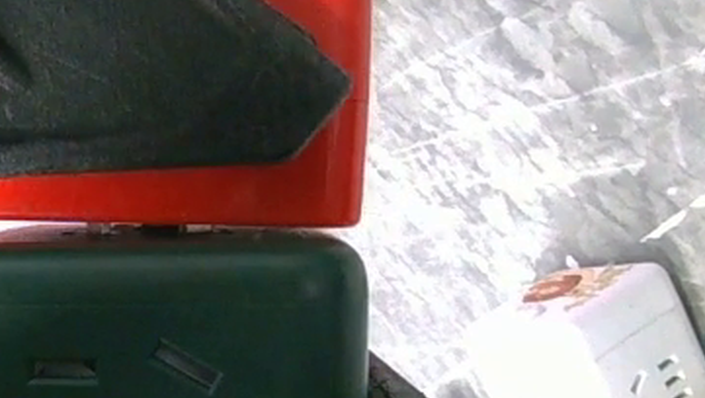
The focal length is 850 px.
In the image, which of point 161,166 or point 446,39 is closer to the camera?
point 161,166

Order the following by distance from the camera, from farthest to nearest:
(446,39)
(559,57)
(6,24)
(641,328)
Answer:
(446,39) > (559,57) > (641,328) > (6,24)

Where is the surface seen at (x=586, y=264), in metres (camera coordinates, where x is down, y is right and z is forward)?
(0.027, 0.091, 0.355)

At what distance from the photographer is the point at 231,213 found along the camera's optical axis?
0.351 feet

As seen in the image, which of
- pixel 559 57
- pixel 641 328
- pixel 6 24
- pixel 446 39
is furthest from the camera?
pixel 446 39

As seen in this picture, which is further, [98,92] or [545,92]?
[545,92]

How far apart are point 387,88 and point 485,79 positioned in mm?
70

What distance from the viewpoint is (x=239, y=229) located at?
108mm

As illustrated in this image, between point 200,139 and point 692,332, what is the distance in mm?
258

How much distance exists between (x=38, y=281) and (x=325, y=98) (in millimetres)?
40

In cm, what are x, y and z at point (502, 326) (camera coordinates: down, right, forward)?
(4.6, 5.2, 31.4)

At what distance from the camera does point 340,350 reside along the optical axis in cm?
10.2

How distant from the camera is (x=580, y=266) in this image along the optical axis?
35.8 cm

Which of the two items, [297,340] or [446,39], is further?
[446,39]

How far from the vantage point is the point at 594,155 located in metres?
0.333

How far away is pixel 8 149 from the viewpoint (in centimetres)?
9.4

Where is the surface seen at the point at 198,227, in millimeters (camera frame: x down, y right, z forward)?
(4, -20, 108)

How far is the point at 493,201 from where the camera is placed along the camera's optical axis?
0.388 m

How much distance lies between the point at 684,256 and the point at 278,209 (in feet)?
0.794

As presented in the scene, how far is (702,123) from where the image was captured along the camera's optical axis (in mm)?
293

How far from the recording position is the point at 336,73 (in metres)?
0.100
